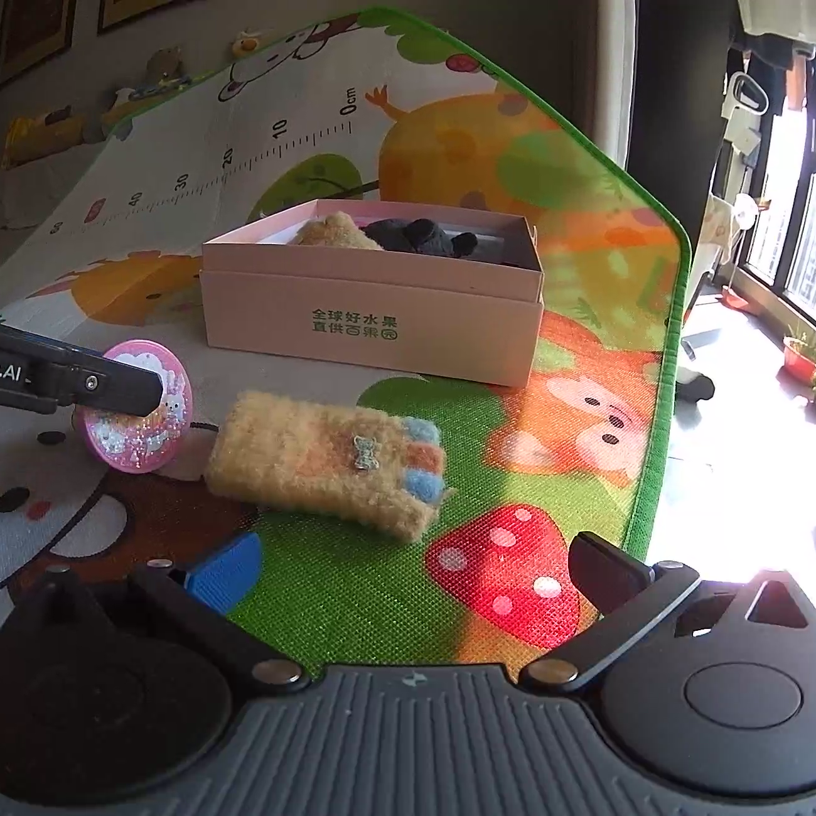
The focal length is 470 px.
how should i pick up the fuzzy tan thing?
close the jaws gently around its middle, since it looks soft and will squash easily.
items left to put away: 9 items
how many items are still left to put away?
there are 9 items left to put away.
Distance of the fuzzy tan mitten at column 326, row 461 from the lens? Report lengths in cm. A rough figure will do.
18 cm
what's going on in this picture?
a black gripper is over a colorful cartoon mat with a fuzzy tan item, an open box holding some fuzzy things, and a second arm at the left by a round pink object.
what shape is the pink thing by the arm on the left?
round, like a disc
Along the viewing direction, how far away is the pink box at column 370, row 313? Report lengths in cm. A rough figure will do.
25 cm
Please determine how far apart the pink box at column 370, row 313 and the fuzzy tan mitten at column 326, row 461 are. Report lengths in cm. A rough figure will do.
11 cm
